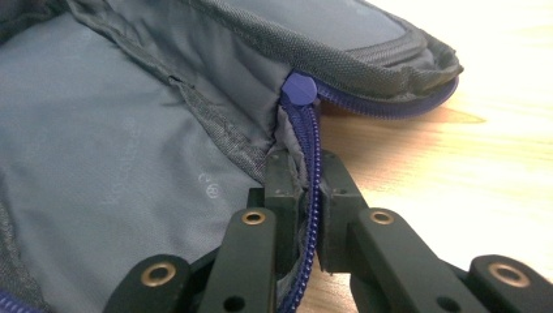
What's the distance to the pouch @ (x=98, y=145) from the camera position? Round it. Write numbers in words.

Four inches

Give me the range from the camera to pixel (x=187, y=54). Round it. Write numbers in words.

Five inches

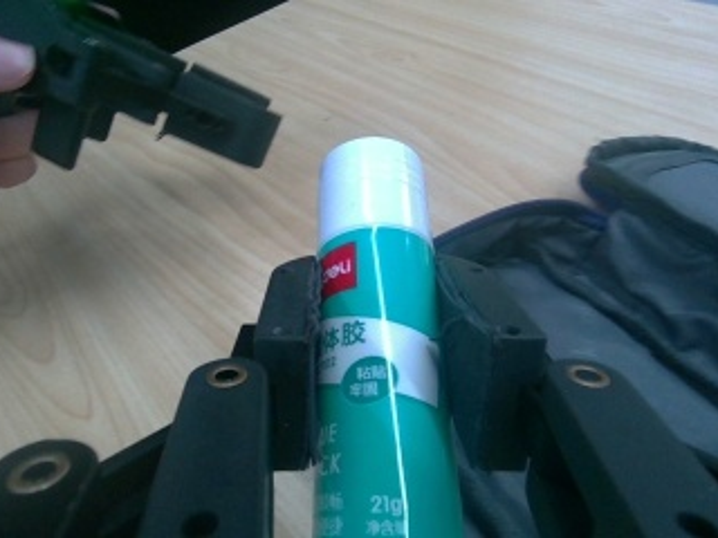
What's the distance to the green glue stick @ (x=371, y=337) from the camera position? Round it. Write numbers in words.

Three inches

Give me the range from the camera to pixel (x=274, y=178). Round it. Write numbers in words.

Eleven inches

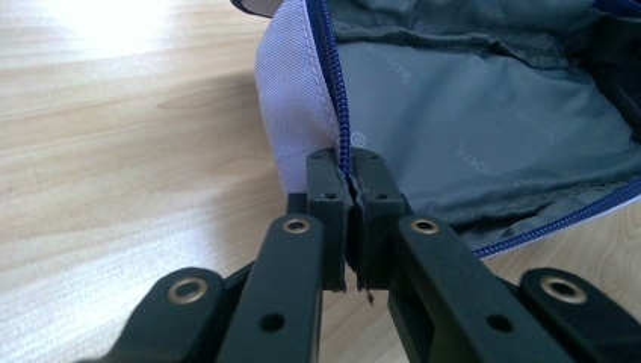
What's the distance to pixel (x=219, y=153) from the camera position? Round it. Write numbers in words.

Eight inches

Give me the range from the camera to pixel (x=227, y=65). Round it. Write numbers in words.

Ten inches

